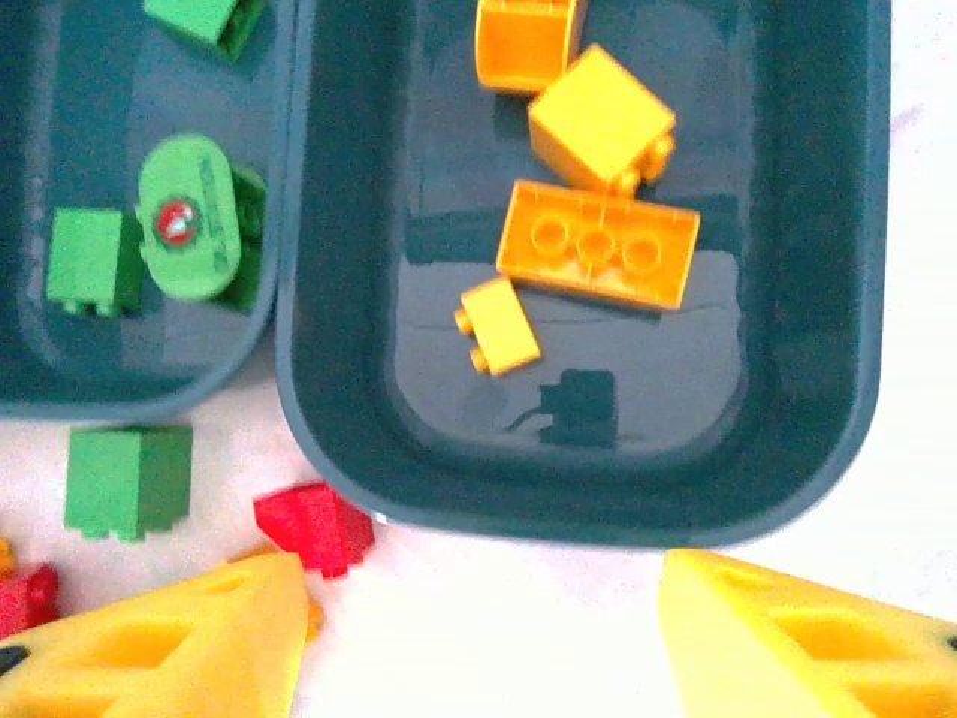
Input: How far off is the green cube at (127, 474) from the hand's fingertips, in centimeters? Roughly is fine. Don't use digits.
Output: eighteen centimetres
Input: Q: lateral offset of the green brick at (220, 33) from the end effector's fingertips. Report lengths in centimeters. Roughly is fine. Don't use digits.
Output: left: eleven centimetres
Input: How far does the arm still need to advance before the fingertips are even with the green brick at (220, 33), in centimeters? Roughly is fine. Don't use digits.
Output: twenty-one centimetres
